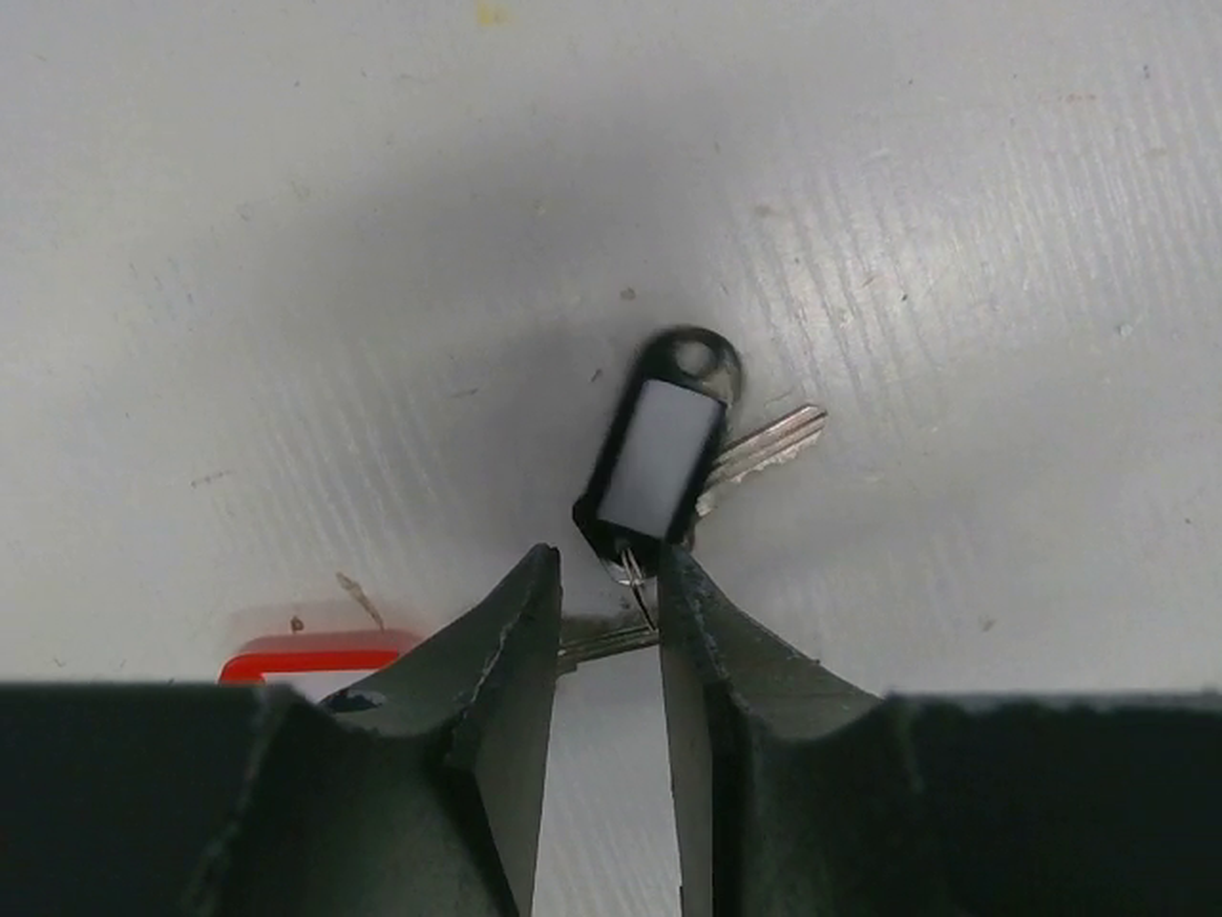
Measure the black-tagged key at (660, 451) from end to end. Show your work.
True size: about 5.2 cm
Edges: (610, 570), (711, 333)
Size in the image = sqrt((711 - 610)^2 + (570 - 333)^2) = 258 px
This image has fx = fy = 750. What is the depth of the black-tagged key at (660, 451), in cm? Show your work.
Distance = focal length * true size / size in the image = 750 * 5.2 / 258 = 15.1 cm
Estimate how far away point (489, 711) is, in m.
0.070
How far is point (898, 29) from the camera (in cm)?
13.0
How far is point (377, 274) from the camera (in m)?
0.146
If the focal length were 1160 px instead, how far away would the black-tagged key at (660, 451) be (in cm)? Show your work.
Distance = focal length * true size / size in the image = 1160 * 5.2 / 258 = 23.4 cm
